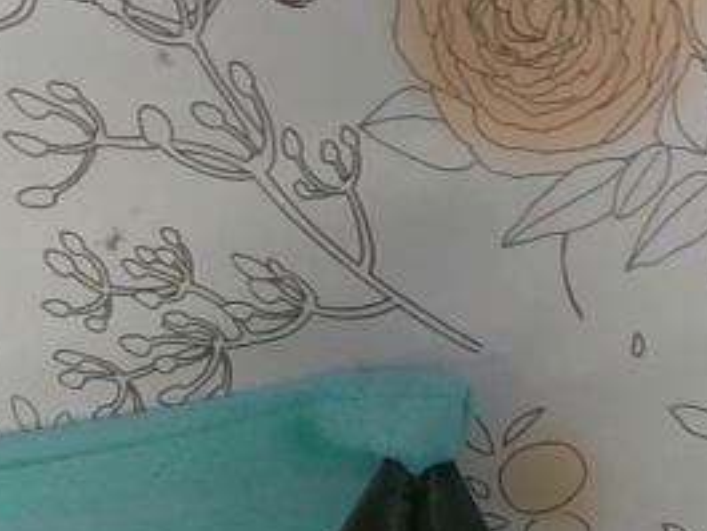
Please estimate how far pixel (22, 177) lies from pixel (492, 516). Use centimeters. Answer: I'd say 8.2 cm.
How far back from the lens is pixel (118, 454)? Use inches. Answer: About 6.1 in from the camera.
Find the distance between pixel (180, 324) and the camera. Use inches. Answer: 5.9 in from the camera.
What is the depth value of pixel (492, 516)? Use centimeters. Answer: About 15.2 cm.
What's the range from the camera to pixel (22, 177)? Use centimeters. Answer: 14.9 cm.
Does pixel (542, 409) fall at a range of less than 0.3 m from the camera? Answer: yes
